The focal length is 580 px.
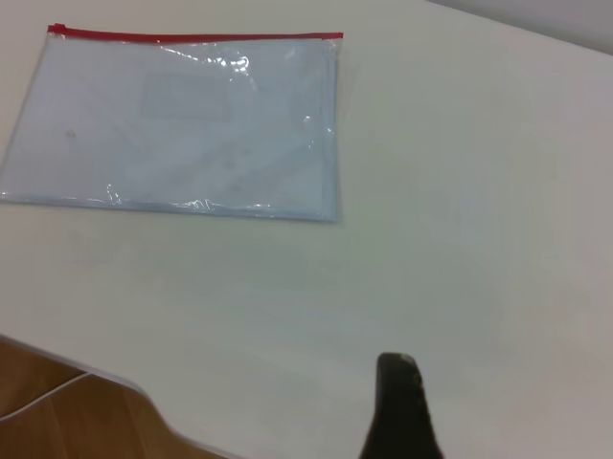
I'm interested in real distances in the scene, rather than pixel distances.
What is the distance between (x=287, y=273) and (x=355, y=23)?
33.8 centimetres

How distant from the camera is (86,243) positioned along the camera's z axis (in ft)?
1.689

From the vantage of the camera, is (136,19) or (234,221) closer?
(234,221)

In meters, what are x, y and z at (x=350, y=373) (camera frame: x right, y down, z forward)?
(0.039, 0.113, 0.472)

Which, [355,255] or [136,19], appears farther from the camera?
[136,19]

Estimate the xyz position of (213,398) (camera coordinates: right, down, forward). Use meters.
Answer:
(-0.069, 0.128, 0.455)

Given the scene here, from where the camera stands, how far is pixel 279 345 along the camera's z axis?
1.574ft

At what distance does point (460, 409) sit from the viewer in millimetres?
464

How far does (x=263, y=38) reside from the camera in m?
0.658

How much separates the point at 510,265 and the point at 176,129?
34.7cm

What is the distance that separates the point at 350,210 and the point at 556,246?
0.194 metres

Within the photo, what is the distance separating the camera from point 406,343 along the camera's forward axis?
0.489 metres

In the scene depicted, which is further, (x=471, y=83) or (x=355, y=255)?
(x=471, y=83)

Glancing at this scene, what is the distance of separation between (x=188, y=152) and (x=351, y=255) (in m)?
0.191

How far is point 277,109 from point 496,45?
0.276 metres

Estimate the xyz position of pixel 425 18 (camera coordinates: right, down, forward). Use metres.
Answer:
(0.148, -0.257, 0.697)

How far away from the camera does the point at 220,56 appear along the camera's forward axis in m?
0.640

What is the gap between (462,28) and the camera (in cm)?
69.2

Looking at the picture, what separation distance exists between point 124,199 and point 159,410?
0.199 m

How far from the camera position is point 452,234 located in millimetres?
546

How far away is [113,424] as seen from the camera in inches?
45.10
